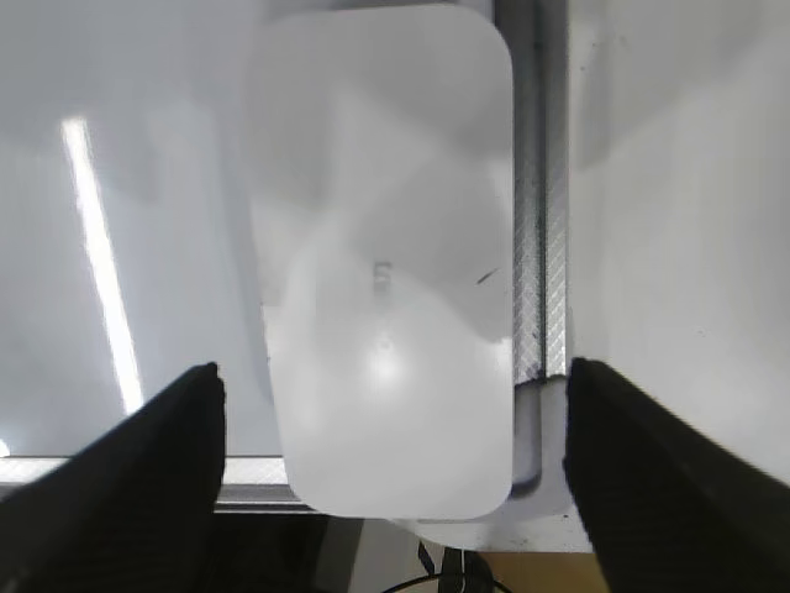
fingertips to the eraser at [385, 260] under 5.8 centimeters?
yes
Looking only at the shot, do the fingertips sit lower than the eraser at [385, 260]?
yes
